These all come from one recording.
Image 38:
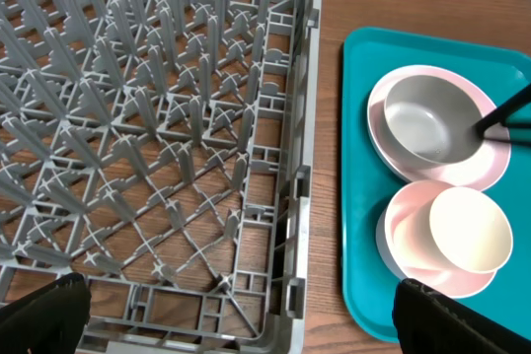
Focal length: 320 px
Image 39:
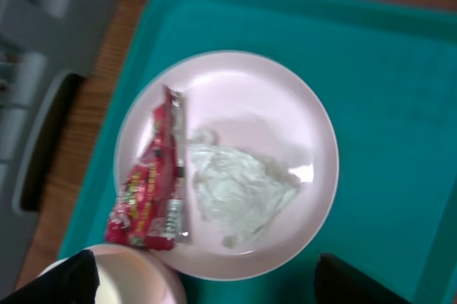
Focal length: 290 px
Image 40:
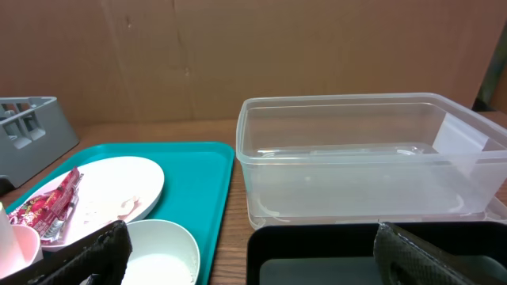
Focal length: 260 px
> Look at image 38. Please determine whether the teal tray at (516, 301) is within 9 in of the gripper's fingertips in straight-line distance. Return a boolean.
False
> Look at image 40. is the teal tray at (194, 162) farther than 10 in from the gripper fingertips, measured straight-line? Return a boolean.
True
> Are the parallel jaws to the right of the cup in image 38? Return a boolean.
False
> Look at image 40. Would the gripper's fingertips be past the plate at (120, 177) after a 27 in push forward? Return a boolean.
True
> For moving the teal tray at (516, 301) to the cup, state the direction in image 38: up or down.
up
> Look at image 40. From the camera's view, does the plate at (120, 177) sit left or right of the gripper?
left
